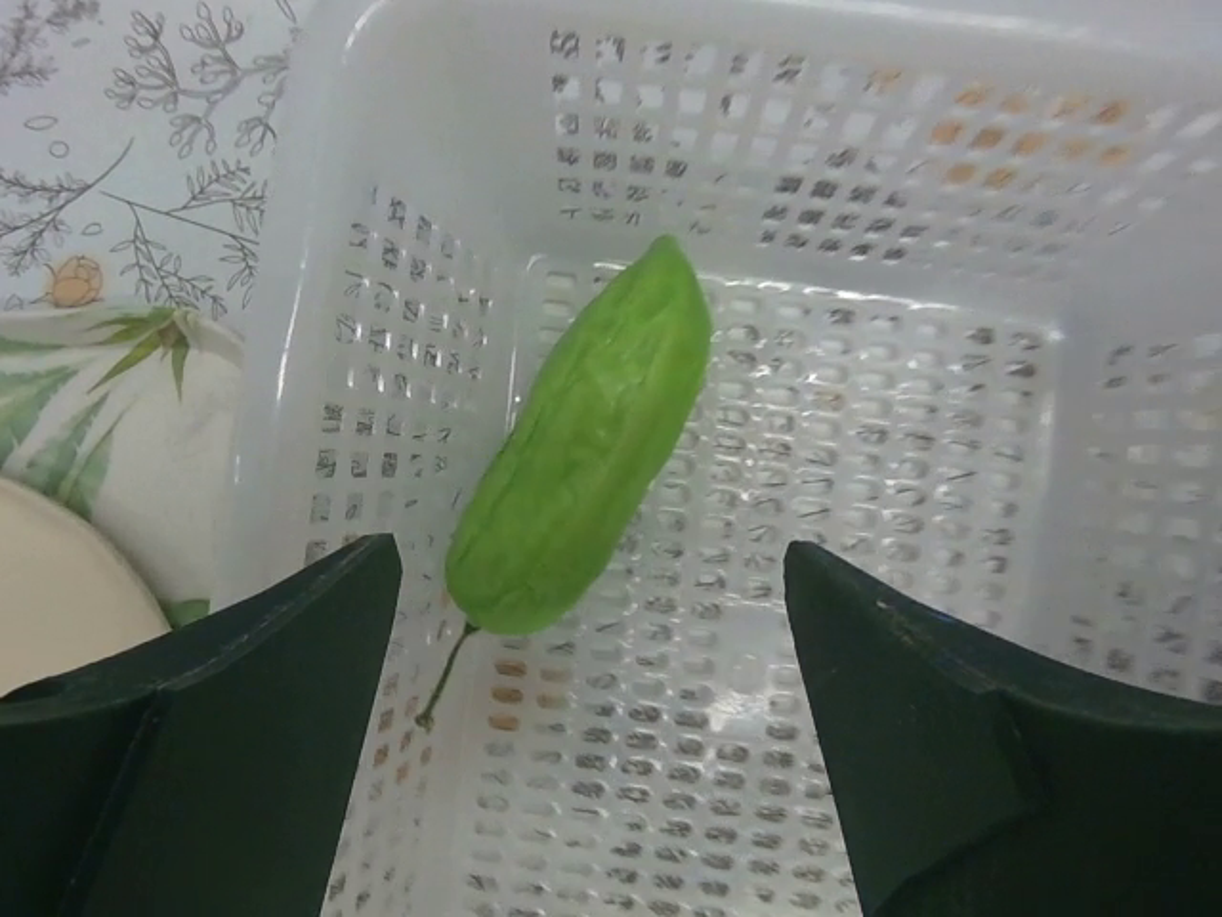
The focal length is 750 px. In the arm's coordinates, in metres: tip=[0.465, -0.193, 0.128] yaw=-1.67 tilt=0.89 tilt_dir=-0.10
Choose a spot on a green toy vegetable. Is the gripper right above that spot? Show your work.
Green toy vegetable: pixel (558, 497)
Going straight down, the gripper lands at: (591, 533)
Error right in the picture: about -0.009 m
Error up in the picture: about 0.010 m
Picture right, in the arm's axes = (cos(yaw), sin(yaw)) = (cos(-1.67), sin(-1.67)) = (-0.099, -0.995)
Picture up, in the arm's axes = (-sin(yaw), cos(yaw)) = (0.995, -0.099)
Move = error right * picture right + error up * picture up = -0.009 * (-0.099, -0.995) + 0.010 * (0.995, -0.099) = (0.011, 0.008) m
New position = tip + move = (0.465, -0.193) + (0.011, 0.008) = (0.476, -0.185) m
Distance to move = sqrt(0.011^2 + 0.008^2) = 0.014 m
Lined up (within 0.02 m)? 0.014 < 0.02, so yes
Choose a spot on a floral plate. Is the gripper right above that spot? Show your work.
Floral plate: pixel (117, 396)
Going straight down, the gripper lands at: (591, 533)
Error right in the picture: about -0.165 m
Error up in the picture: about 0.043 m
Picture right, in the arm's axes = (cos(yaw), sin(yaw)) = (cos(-1.67), sin(-1.67)) = (-0.099, -0.995)
Picture up, in the arm's axes = (-sin(yaw), cos(yaw)) = (0.995, -0.099)
Move = error right * picture right + error up * picture up = -0.165 * (-0.099, -0.995) + 0.043 * (0.995, -0.099) = (0.059, 0.160) m
New position = tip + move = (0.465, -0.193) + (0.059, 0.160) = (0.524, -0.033) m
Distance to move = sqrt(0.059^2 + 0.160^2) = 0.171 m
Lined up (within 0.02 m)? 0.171 >= 0.02, so no
